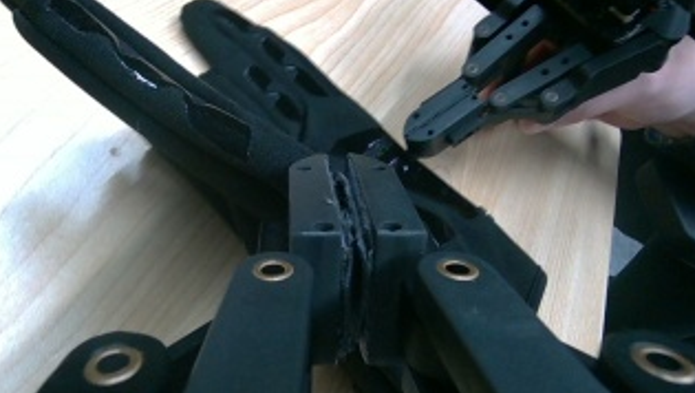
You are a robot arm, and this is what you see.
[request] depth from camera for the spot at pixel (x=490, y=336)
Answer in centimetres.
[reply] 6.2 centimetres
[request] depth from camera for the spot at pixel (x=685, y=78)
Answer in centimetres.
[reply] 27.2 centimetres
[request] depth from camera for the spot at pixel (x=610, y=173)
Answer in centimetres.
[reply] 37.6 centimetres
[request] depth from camera for the spot at pixel (x=464, y=87)
Answer in centimetres.
[reply] 24.2 centimetres
[request] depth from camera for the spot at pixel (x=612, y=73)
Answer in centimetres.
[reply] 22.5 centimetres
[request] depth from camera for the spot at pixel (x=146, y=9)
Answer in centimetres.
[reply] 22.6 centimetres
